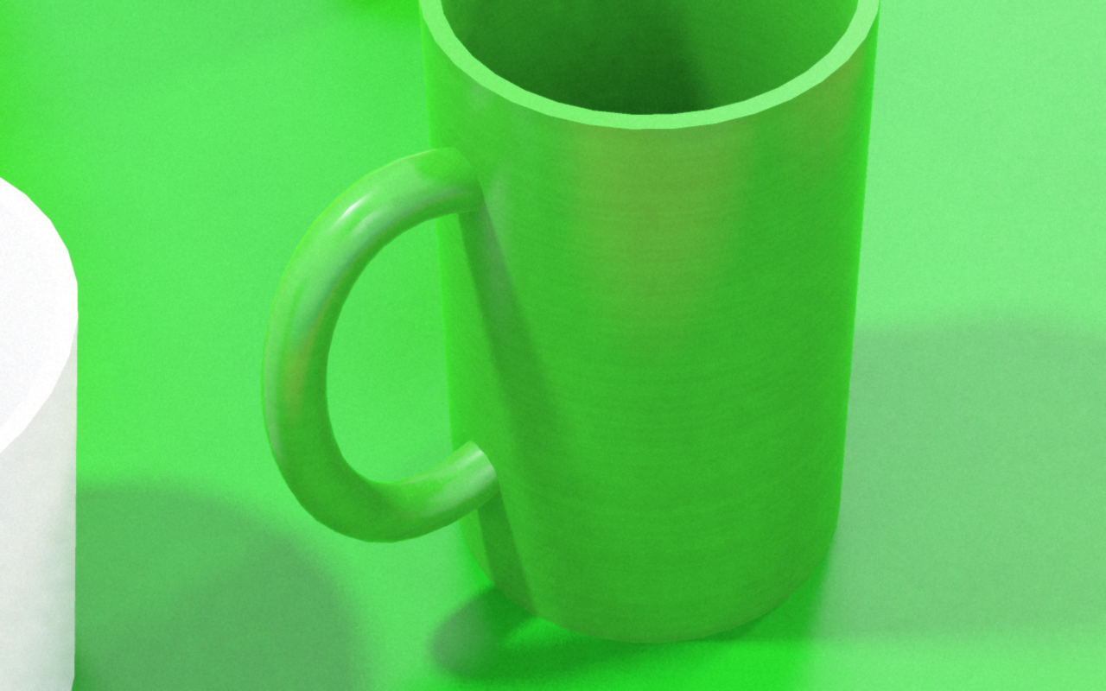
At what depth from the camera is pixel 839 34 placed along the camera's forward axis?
41.6 cm

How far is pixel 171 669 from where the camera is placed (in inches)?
17.85

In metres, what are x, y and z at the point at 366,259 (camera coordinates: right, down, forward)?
(-0.027, -0.012, 0.391)

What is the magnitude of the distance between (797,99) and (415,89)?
190 millimetres

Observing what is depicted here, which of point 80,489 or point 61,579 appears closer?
point 61,579

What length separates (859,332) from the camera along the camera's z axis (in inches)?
19.89

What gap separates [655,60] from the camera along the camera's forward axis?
448 millimetres

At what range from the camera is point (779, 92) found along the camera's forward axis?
0.378 m

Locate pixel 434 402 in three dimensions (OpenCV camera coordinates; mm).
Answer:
(-22, 10, 495)

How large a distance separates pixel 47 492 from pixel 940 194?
0.208 meters

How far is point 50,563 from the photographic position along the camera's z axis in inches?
16.18

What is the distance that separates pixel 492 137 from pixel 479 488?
7.6 cm

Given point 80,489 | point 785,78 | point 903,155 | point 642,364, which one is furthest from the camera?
point 903,155

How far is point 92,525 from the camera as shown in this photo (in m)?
0.476

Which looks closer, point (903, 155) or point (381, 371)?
point (381, 371)

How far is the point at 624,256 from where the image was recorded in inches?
15.41

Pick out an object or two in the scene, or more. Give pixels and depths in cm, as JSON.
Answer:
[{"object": "mug", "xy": [613, 303], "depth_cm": 39.9}]

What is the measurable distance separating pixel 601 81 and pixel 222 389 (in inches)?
3.89
